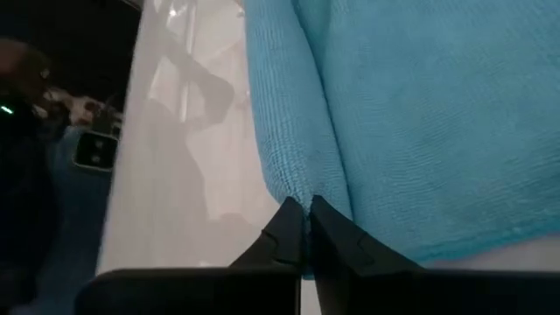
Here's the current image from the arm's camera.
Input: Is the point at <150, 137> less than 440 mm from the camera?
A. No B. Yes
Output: B.
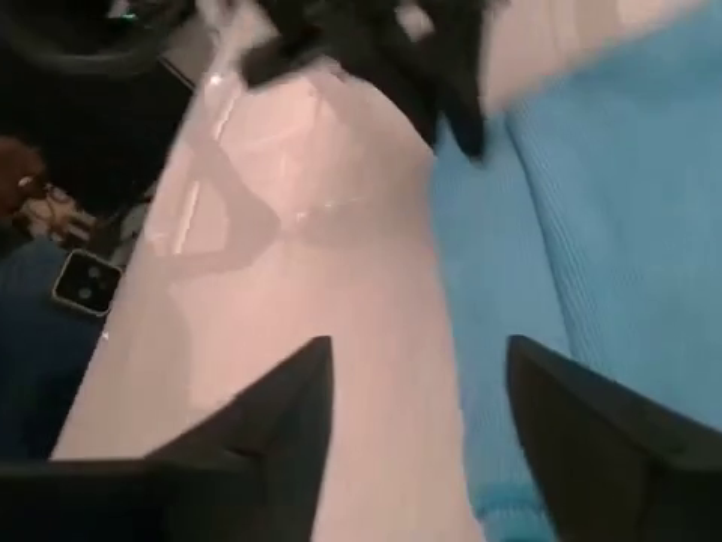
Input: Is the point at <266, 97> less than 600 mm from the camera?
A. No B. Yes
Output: B.
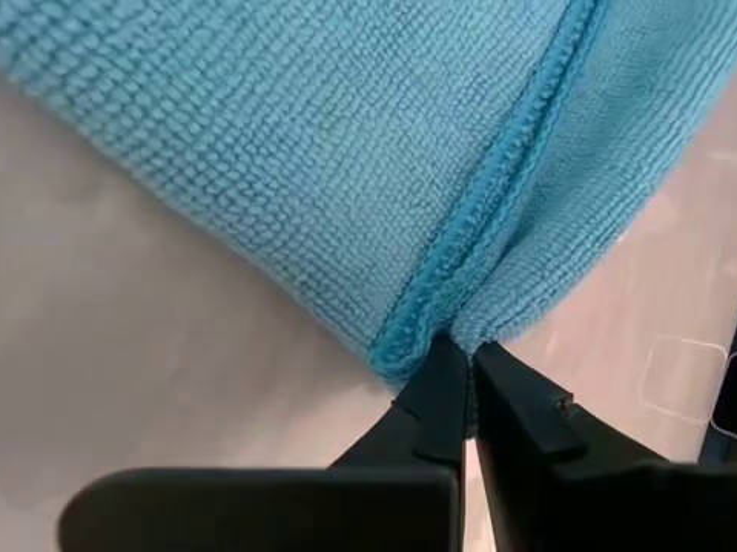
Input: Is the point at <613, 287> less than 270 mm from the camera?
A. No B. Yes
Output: B.
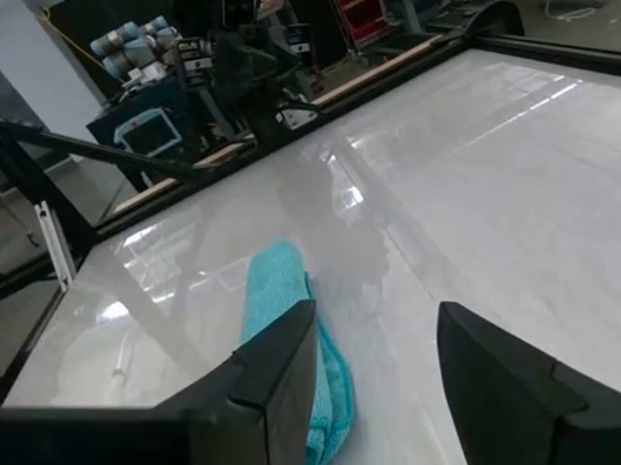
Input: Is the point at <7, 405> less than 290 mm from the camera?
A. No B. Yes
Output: A.
